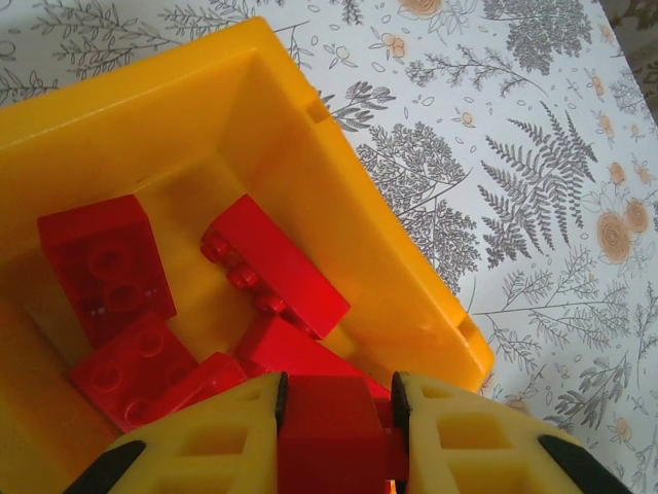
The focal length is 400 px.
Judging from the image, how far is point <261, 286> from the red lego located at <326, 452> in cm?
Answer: 10cm.
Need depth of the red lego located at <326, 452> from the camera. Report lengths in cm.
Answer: 7cm.
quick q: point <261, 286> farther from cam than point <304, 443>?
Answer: Yes.
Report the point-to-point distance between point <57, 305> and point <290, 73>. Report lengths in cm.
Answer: 12cm.
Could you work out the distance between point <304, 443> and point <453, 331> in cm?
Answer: 8cm.
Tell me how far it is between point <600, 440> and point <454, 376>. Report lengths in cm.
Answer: 20cm.
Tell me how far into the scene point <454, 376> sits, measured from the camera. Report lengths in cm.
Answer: 15cm.
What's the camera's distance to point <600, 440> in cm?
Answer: 27cm.
